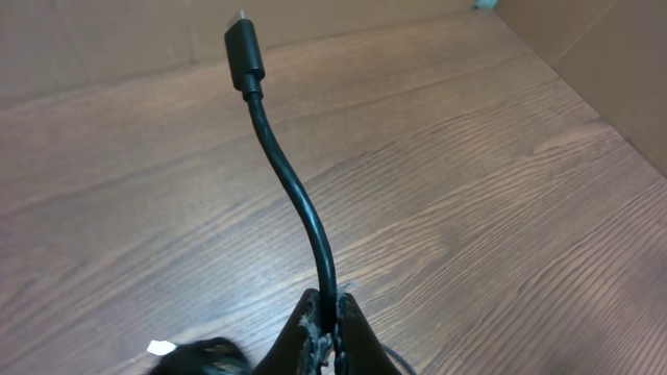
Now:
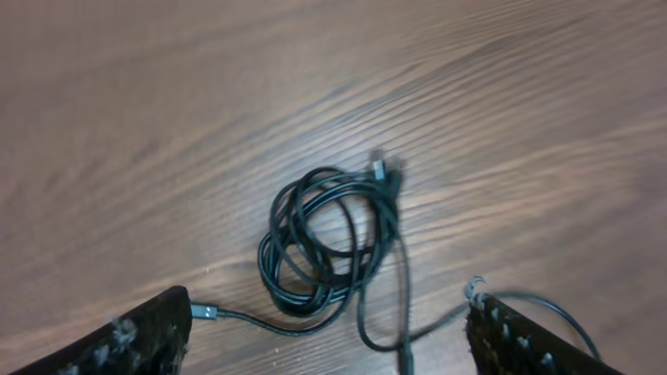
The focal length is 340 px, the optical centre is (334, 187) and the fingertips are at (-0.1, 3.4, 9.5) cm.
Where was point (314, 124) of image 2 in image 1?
[219, 230]
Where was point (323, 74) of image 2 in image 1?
[223, 194]
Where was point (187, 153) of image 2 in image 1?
[114, 265]
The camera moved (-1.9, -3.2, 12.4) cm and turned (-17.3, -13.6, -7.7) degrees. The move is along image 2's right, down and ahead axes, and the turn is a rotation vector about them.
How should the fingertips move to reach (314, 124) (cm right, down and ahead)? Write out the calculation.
Same point in image 1: (219, 230)
Lens distortion: small
Without the rotation = (219, 230) rotated by (17.3, 13.6, 7.7) degrees = (305, 117)
Parallax in x = 305 - 314 = -9 px, too small to triangulate
Estimated depth ~ 30.9 cm
Right of the camera = (x - centre x) * depth / focal length = (314 - 334) * 30.9 / 340 = -1.8 cm
Down from the camera = (y - centre y) * depth / focal length = (124 - 187) * 30.9 / 340 = -5.7 cm
Offset = (right, down, depth) - fingertips = (-1.8, -5.7, 30.9) - (-0.1, 3.4, 9.5) = (-1.7, -9.1, 21.4) cm
Is that point where the fingertips would close? no
